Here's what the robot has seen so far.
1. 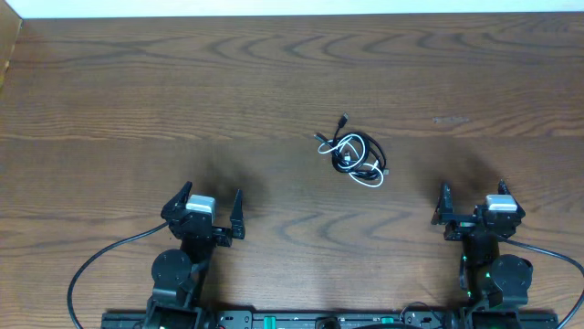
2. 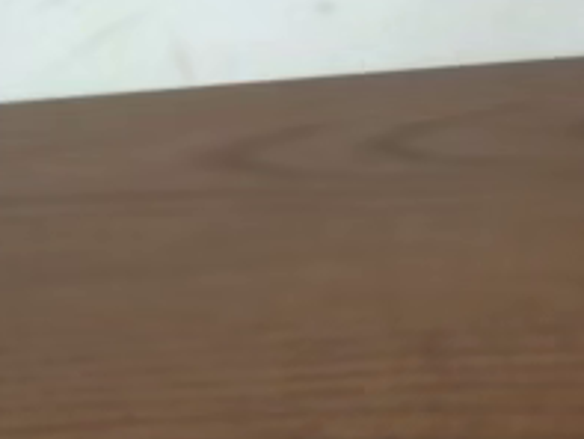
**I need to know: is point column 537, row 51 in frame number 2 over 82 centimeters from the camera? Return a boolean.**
false

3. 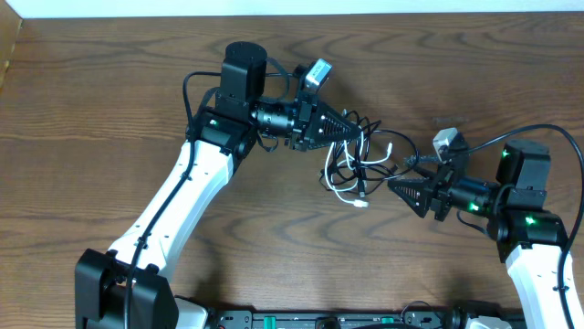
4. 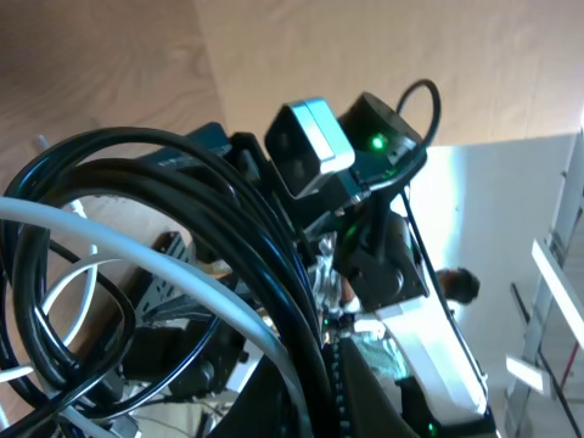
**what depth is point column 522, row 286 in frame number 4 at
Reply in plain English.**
From the look of it, point column 522, row 286 in frame number 4 is 358.0 centimeters from the camera.

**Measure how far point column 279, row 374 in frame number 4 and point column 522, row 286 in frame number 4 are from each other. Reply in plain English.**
The direct distance between point column 279, row 374 in frame number 4 and point column 522, row 286 in frame number 4 works out to 417.1 centimeters.

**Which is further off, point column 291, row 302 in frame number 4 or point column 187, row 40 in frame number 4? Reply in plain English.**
Of point column 291, row 302 in frame number 4 and point column 187, row 40 in frame number 4, the one farther from the camera is point column 187, row 40 in frame number 4.

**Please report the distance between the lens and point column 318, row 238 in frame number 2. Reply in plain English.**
The camera sees point column 318, row 238 in frame number 2 at a depth of 45.1 centimeters.

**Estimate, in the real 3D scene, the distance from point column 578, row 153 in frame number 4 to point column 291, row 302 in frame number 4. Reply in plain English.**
The real-world distance between point column 578, row 153 in frame number 4 and point column 291, row 302 in frame number 4 is approximately 357.0 centimeters.

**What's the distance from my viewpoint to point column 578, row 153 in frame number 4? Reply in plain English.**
From the look of it, point column 578, row 153 in frame number 4 is 285.9 centimeters from the camera.

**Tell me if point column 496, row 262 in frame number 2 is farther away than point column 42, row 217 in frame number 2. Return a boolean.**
false

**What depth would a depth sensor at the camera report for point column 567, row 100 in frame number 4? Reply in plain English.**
Seen from the camera, point column 567, row 100 in frame number 4 lies at a depth of 78.8 centimeters.

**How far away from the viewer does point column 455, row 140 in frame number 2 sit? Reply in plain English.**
In camera coordinates, point column 455, row 140 in frame number 2 has a depth of 51.9 centimeters.

